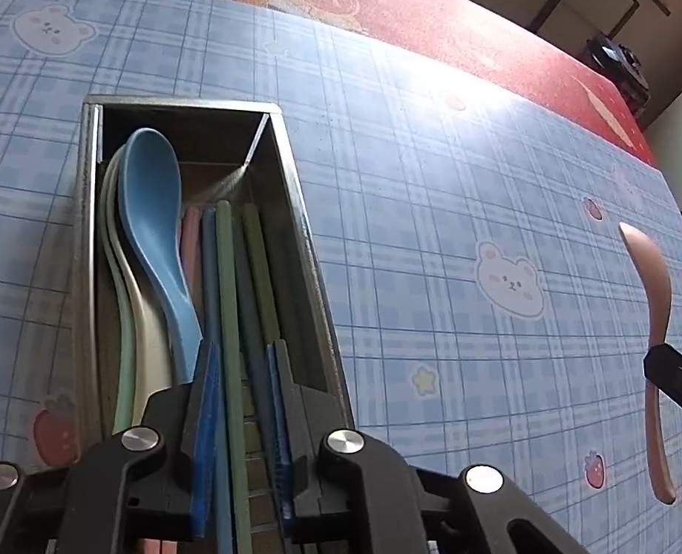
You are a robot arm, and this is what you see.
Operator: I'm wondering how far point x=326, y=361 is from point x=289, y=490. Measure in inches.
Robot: I'd say 4 in.
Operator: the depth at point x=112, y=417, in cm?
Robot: It's roughly 14 cm from the lens.
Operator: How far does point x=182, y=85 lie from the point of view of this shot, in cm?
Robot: 25 cm.
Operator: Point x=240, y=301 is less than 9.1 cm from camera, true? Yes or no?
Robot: No.
